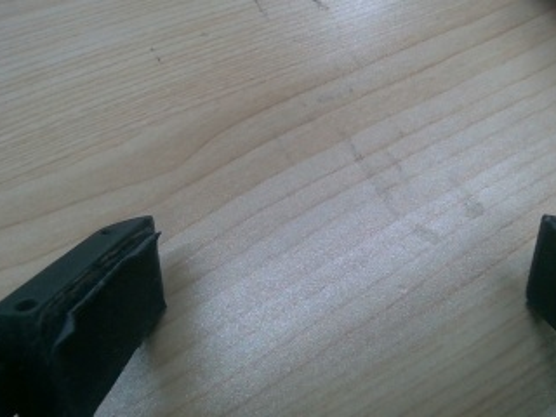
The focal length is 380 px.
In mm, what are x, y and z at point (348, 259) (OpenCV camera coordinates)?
(19, 14, 102)

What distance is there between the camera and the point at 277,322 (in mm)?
97

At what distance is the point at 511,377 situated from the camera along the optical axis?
0.087 m

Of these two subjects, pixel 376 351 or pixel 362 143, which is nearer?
pixel 376 351

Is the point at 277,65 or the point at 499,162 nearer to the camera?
the point at 499,162

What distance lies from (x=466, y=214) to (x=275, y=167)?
0.188 feet

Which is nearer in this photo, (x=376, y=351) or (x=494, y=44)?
(x=376, y=351)

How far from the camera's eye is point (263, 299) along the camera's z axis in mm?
99

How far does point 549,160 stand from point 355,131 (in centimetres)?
6.0

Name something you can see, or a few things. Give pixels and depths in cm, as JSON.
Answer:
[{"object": "bare table", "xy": [301, 174], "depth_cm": 11.3}]

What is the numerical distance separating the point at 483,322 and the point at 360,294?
3.2 cm

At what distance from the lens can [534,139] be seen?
0.112 m

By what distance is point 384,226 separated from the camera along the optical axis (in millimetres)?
104

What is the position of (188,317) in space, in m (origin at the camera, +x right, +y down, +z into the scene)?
(-0.023, 0.028, 0.099)

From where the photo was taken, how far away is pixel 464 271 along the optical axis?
0.098 m

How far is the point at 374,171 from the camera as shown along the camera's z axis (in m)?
0.112

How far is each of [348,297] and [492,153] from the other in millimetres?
64

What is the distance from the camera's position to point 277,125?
0.397 ft
